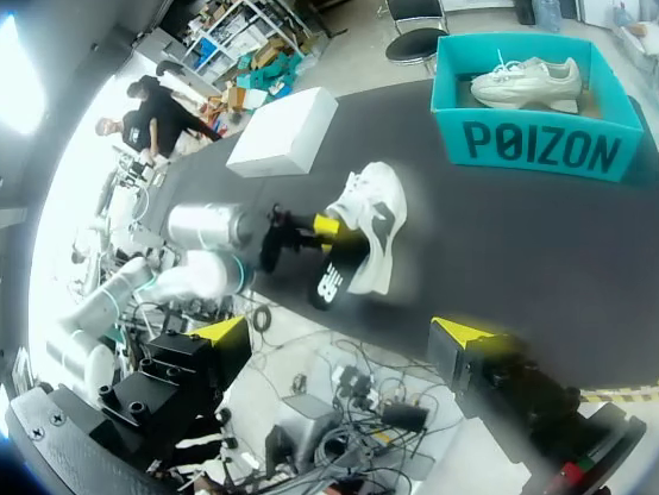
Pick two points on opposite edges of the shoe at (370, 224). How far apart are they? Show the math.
Physical size ≈ 24.4 cm
Edges: (358, 174), (388, 290)
Size in pixels = √((388 − 358)² + (290 − 174)²) = 120 px
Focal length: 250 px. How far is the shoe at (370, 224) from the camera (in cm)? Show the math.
Distance = focal length × physical size / size in pixels = 250 × 24.4 / 120 = 50.8 cm
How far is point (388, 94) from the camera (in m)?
0.674
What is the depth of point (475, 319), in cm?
36.7
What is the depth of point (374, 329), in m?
0.460
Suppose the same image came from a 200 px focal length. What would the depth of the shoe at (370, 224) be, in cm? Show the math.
Distance = focal length × physical size / size in pixels = 200 × 24.4 / 120 = 40.7 cm
